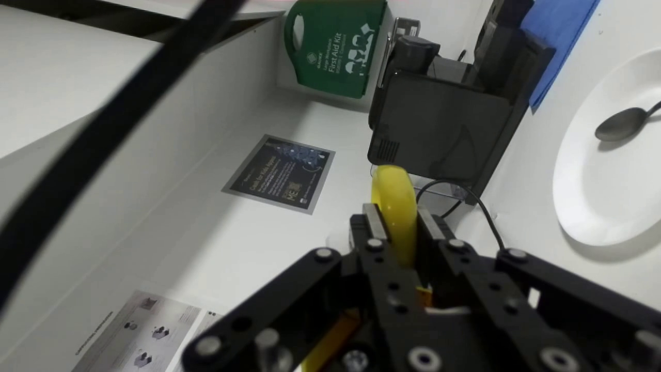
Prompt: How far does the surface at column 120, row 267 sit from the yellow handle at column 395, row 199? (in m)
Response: 0.636 m

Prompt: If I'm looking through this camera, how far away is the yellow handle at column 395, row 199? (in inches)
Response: 6.2 in

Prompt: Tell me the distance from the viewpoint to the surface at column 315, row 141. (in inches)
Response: 44.2 in

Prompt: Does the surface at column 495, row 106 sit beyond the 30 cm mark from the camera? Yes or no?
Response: yes

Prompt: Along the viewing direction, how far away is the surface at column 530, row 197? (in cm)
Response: 50.8 cm

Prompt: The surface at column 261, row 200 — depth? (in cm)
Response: 84.9 cm

